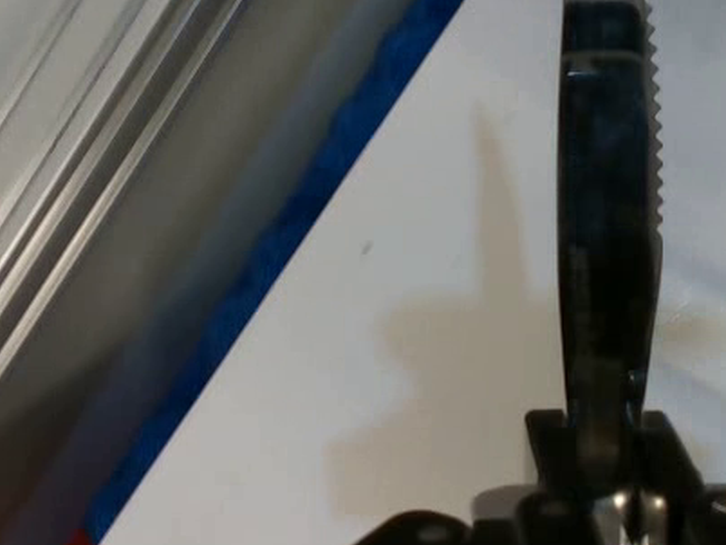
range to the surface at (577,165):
0.16 meters
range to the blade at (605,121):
0.16 meters
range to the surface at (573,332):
0.17 meters
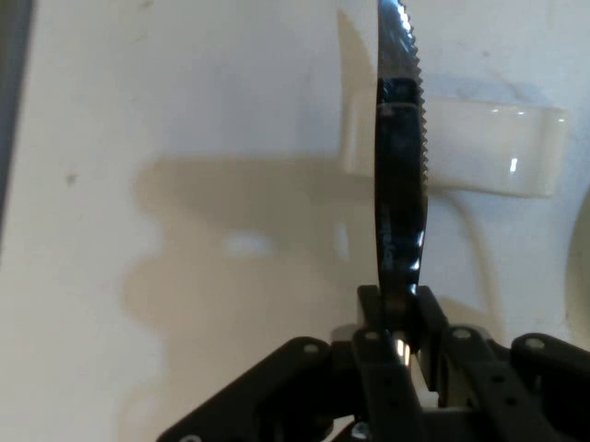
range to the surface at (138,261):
0.24 meters
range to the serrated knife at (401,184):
0.16 meters
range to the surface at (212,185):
0.23 meters
